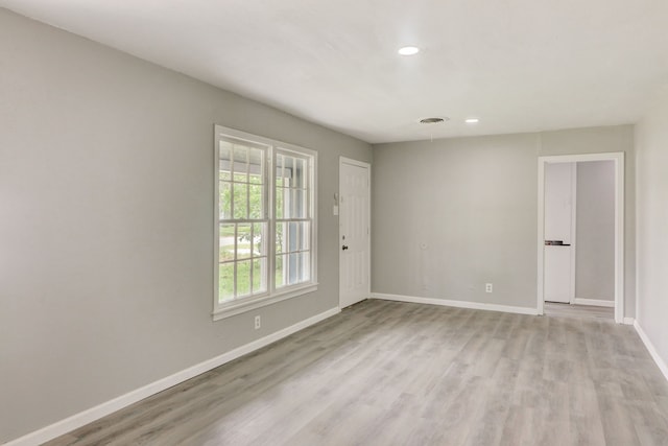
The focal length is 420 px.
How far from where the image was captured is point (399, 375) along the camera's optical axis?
3574mm

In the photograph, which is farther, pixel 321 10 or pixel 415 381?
pixel 415 381

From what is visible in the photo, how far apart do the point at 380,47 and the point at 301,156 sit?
2.35 meters

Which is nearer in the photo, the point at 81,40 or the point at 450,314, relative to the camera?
the point at 81,40

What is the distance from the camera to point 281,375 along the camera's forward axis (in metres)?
3.53

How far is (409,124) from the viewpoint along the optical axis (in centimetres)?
533

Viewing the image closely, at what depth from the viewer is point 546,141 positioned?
18.5ft

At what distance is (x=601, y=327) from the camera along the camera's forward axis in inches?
201

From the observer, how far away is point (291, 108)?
4.45 meters

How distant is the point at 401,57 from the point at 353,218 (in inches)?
136

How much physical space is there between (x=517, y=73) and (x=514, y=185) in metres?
2.83

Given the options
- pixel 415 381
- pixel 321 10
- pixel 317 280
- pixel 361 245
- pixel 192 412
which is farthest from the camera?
pixel 361 245

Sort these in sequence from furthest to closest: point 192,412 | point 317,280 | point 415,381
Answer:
point 317,280 > point 415,381 > point 192,412

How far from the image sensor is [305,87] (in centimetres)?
373

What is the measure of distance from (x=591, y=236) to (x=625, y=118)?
2.24 metres

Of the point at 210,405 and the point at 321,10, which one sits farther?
the point at 210,405

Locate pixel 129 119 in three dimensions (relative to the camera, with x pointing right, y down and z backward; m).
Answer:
(-1.42, -0.72, -2.96)

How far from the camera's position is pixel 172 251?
10.8 feet

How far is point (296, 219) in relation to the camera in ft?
16.2

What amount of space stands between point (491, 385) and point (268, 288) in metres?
2.25

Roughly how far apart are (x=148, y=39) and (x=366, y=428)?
283 centimetres

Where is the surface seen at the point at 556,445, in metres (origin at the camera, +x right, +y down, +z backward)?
(1.30, 1.29, -2.47)

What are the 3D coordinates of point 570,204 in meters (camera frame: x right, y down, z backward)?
(3.66, -0.29, -6.57)
